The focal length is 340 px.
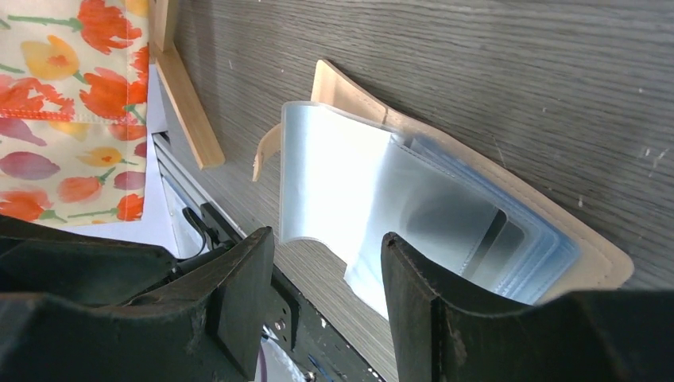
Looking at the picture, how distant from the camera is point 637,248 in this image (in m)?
0.099

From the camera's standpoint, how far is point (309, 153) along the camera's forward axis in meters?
0.170

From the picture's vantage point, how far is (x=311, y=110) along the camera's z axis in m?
0.164

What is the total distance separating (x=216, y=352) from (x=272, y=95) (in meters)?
0.186

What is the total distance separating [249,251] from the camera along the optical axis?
4.42 inches

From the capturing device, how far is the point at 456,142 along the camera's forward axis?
135 millimetres

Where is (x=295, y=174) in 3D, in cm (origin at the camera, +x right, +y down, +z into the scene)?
(-2.0, -1.1, 18.1)

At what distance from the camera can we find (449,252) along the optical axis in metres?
0.131

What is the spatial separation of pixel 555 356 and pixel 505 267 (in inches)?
3.48

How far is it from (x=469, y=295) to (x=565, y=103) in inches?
2.71

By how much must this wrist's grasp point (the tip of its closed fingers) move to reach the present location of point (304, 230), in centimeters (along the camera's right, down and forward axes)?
(-1.4, 0.3, 5.8)

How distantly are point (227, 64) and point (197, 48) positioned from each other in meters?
0.059

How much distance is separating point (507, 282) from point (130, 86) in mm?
255

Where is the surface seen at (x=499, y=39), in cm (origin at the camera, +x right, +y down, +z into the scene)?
(5.4, -5.1, 11.1)

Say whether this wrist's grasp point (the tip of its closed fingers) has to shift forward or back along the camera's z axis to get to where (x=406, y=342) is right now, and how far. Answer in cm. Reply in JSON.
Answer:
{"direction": "back", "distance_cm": 5.2}

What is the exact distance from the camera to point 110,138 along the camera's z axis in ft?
0.806

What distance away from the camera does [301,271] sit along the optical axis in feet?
0.919

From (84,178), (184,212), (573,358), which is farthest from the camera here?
(184,212)

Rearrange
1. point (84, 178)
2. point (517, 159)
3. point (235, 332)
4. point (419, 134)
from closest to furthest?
point (235, 332), point (517, 159), point (419, 134), point (84, 178)

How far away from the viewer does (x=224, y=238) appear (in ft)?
1.293

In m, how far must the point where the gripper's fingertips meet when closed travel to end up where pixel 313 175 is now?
0.038

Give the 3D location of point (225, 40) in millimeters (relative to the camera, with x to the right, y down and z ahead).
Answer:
(-81, -117, 258)

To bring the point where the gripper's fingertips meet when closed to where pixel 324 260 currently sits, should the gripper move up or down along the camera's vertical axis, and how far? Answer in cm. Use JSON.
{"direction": "down", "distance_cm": 2.8}

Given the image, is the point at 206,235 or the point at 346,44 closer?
the point at 346,44

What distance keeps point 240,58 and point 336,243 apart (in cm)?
15.6

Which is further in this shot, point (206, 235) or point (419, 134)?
point (206, 235)

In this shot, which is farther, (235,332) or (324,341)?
(324,341)
